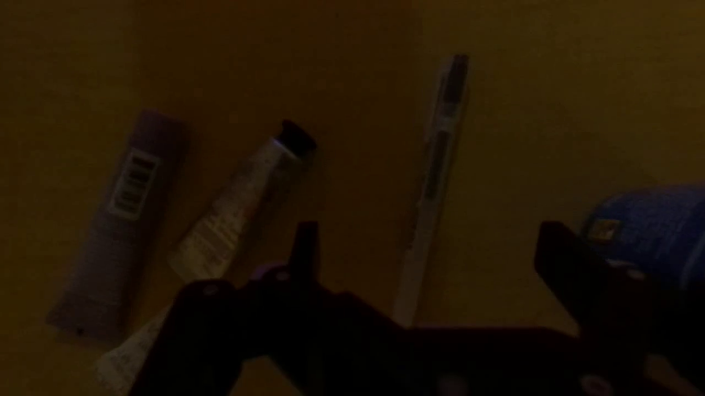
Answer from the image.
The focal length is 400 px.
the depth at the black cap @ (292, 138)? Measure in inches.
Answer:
Around 6.5 in.
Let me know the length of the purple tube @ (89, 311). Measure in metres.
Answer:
Around 0.095 m.
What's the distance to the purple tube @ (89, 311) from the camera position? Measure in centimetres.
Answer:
Around 16.1 cm.
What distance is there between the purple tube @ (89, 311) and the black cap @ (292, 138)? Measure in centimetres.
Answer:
Around 10.6 cm.
